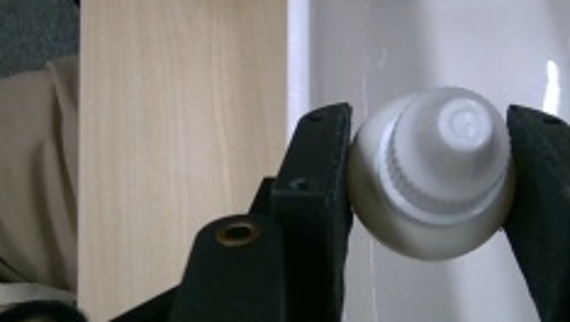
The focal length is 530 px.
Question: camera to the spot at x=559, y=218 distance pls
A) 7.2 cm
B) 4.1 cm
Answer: A) 7.2 cm

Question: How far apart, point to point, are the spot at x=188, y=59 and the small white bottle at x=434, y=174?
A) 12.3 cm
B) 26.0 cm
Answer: B) 26.0 cm

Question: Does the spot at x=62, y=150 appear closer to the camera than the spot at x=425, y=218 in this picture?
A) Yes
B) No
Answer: B) No

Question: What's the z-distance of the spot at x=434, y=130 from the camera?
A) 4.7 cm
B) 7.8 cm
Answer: B) 7.8 cm

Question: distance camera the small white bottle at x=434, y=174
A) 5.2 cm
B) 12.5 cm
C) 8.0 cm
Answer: C) 8.0 cm

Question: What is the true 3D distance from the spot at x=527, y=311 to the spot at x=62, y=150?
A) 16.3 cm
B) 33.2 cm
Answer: B) 33.2 cm

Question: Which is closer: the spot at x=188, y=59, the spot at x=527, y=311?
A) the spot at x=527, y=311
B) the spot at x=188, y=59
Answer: A) the spot at x=527, y=311

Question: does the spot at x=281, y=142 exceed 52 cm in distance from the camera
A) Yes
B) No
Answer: B) No

